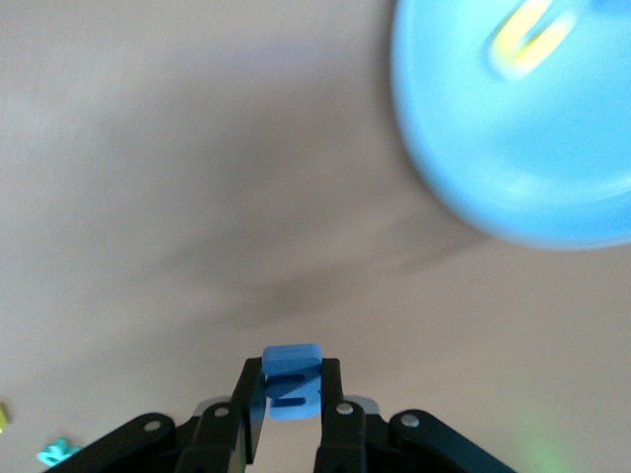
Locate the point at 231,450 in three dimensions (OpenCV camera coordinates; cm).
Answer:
(-2.1, 5.1, 9.1)

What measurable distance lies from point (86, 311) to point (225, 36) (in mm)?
209

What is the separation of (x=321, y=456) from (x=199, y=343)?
210mm

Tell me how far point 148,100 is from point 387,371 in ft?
0.780

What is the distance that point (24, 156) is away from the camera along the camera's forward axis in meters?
0.208

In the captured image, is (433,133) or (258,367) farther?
(433,133)

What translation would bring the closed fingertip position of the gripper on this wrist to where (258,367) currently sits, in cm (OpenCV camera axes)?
(-1.2, -0.9, -1.5)

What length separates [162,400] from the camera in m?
0.314

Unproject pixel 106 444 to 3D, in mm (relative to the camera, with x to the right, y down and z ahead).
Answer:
(-56, 55, 100)

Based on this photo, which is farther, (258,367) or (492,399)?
(492,399)

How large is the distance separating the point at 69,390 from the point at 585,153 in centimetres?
39.7

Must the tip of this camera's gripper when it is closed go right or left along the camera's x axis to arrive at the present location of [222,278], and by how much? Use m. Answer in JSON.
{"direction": "left", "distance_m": 0.051}

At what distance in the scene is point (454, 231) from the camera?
221 mm

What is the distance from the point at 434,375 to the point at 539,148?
0.180m

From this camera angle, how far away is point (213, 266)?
0.791 ft

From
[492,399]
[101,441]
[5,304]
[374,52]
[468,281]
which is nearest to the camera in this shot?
[101,441]

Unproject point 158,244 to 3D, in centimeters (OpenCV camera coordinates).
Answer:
(-9.8, 0.4, 23.4)

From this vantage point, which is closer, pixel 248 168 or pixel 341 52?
pixel 341 52

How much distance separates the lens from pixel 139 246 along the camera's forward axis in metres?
0.235

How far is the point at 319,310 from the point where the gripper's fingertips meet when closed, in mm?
95

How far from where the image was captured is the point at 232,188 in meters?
0.213

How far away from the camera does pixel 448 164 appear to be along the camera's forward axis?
0.606ft

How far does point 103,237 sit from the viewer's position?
23.3 cm

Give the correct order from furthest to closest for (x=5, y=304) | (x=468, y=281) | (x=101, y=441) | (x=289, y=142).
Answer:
(x=5, y=304) → (x=468, y=281) → (x=289, y=142) → (x=101, y=441)

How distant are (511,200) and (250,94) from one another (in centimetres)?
14.4

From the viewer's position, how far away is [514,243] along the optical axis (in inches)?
8.84

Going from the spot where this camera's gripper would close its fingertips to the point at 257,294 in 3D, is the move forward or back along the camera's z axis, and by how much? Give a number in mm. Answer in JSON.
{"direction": "forward", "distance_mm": 88}
